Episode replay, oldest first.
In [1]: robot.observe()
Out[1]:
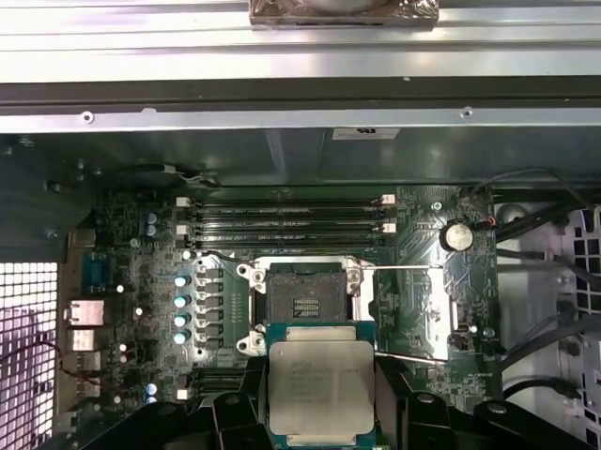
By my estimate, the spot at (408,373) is 5.2 in from the camera.
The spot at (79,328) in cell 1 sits 9.8 in from the camera.
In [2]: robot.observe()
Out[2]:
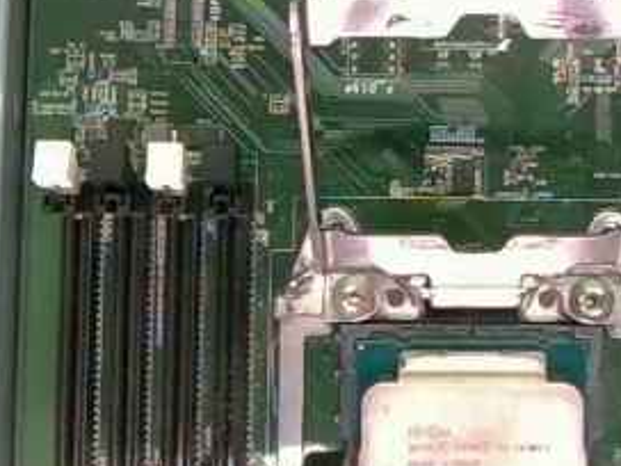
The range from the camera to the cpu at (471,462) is 6.9 in.
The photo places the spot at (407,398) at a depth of 6.9 in.
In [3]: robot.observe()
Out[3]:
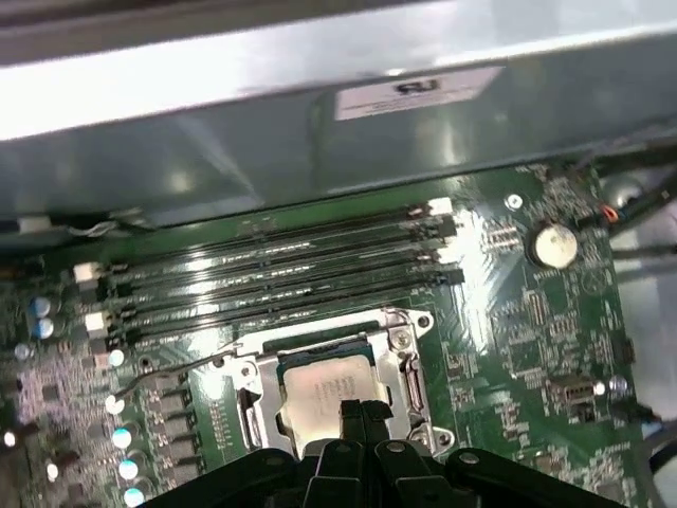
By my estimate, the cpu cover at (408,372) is 7.4 in from the camera.
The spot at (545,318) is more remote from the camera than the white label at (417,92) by 4.5 in.
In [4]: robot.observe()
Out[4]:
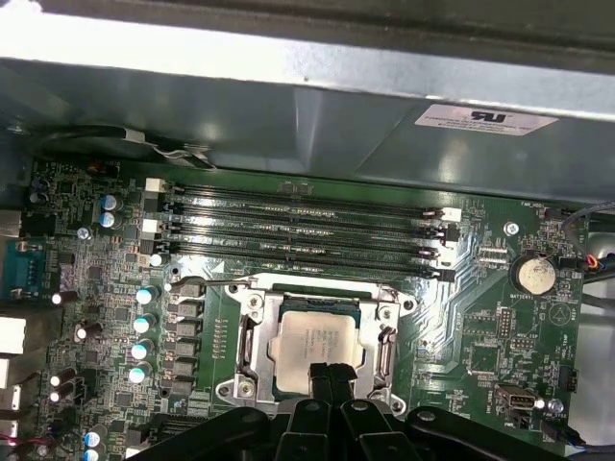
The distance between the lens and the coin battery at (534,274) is 7.9 in.
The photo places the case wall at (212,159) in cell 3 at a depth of 4.1 in.
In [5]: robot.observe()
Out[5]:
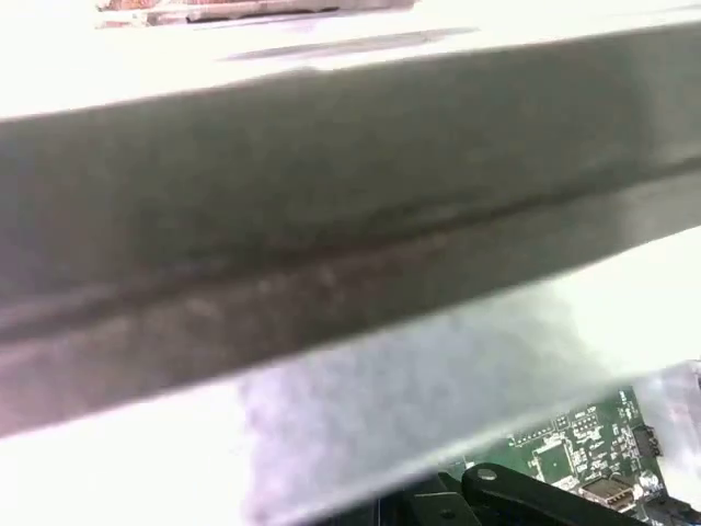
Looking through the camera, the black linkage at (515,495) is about 5.0 in away.
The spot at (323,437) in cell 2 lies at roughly 7.2 in from the camera.
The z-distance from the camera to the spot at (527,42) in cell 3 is 2.8 in.
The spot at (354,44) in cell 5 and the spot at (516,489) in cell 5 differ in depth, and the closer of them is the spot at (516,489) in cell 5.
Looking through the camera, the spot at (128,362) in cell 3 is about 7.3 in away.
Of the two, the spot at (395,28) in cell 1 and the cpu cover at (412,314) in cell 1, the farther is the spot at (395,28) in cell 1.
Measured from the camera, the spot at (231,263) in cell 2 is 7.3 in away.
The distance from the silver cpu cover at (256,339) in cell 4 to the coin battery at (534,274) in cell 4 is 5.9 in.
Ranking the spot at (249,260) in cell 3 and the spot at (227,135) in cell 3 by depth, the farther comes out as the spot at (249,260) in cell 3.
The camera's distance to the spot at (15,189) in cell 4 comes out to 7.3 in.
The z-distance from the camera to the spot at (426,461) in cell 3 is 4.2 in.
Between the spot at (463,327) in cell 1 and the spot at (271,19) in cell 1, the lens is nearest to the spot at (463,327) in cell 1.
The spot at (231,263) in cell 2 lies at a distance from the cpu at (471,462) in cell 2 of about 2.4 in.
